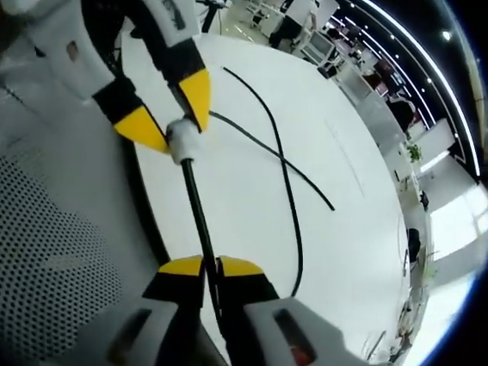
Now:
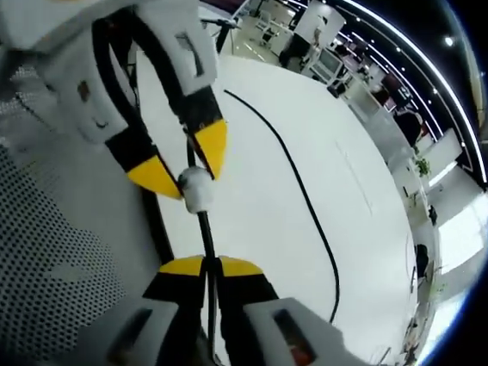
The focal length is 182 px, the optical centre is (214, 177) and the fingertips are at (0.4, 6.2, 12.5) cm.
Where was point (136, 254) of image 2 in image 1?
[125, 236]
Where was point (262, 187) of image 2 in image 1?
[249, 162]
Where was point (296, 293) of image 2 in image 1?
[285, 276]
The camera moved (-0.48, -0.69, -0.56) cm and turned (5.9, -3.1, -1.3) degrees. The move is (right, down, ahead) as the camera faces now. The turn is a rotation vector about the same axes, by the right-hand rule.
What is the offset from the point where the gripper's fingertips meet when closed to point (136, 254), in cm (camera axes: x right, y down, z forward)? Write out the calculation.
Same point in image 1: (125, 236)
Lens distortion: too large to triangulate
Estimated depth: about 19.8 cm
Right of the camera: about -9.8 cm
Down from the camera: about 9.7 cm
From the fingertips = (right, down, depth) - fingertips = (-9.8, 9.7, 19.8) - (0.4, 6.2, 12.5) = (-10.2, 3.5, 7.3) cm
Would the fingertips close on that exact spot? no
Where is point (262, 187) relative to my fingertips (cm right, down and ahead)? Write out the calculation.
Same point in image 1: (249, 162)
Lens distortion: small
Corrected for the turn = (249, 162) rotated by (-5.9, 3.1, 1.3) degrees = (259, 182)
Parallax in y = 182 - 187 = -5 px, too small to triangulate
Estimated depth: about 31.1 cm
Right of the camera: about 8.4 cm
Down from the camera: about 1.8 cm
From the fingertips = (right, down, depth) - fingertips = (8.4, 1.8, 31.1) - (0.4, 6.2, 12.5) = (8.0, -4.4, 18.6) cm
Would the fingertips close on that exact spot? no
